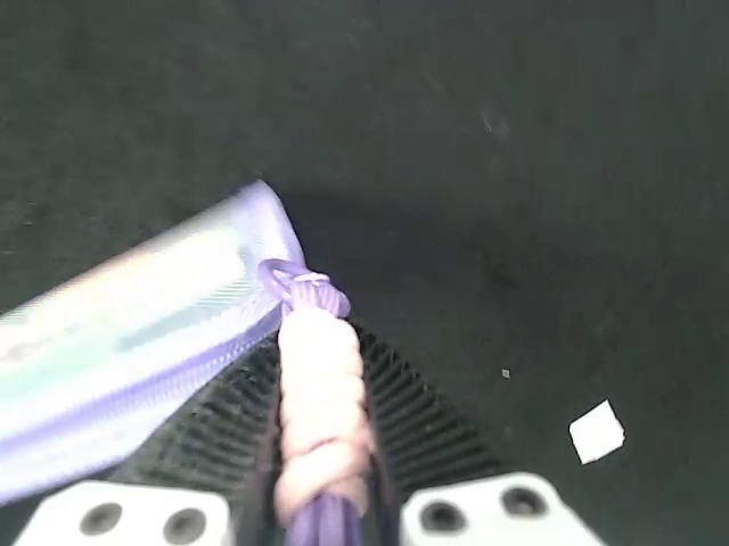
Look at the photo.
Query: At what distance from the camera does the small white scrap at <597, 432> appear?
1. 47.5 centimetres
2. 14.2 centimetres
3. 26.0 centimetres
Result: 3.
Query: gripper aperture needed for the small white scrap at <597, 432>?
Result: 2.6 centimetres
